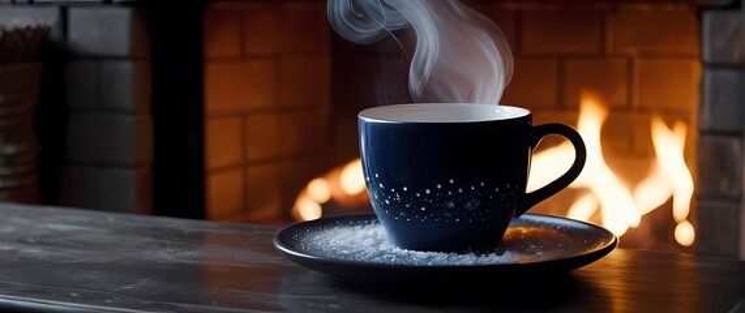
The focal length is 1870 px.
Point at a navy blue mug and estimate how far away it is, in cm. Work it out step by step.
Pixel: (454, 171)
Endpoints: (365, 176), (582, 163)
Size in pixels = sqrt((582 - 365)^2 + (176 - 163)^2) = 217 px
Physical size ≈ 10.2 cm
Depth = focal length * physical size / size in pixels = 1870 * 10.2 / 217 = 87.9 cm
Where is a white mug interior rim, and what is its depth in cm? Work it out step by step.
Pixel: (441, 112)
Endpoints: (359, 114), (529, 111)
Size in pixels = sqrt((529 - 359)^2 + (114 - 111)^2) = 170 px
Physical size ≈ 8.4 cm
Depth = focal length * physical size / size in pixels = 1870 * 8.4 / 170 = 92.4 cm
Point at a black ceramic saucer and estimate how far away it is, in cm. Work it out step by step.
Pixel: (394, 264)
Endpoints: (279, 251), (616, 245)
Size in pixels = sqrt((616 - 279)^2 + (251 - 245)^2) = 337 px
Physical size ≈ 16.0 cm
Depth = focal length * physical size / size in pixels = 1870 * 16.0 / 337 = 88.8 cm
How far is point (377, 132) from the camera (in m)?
0.877
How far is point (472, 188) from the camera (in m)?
0.872
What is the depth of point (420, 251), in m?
0.891
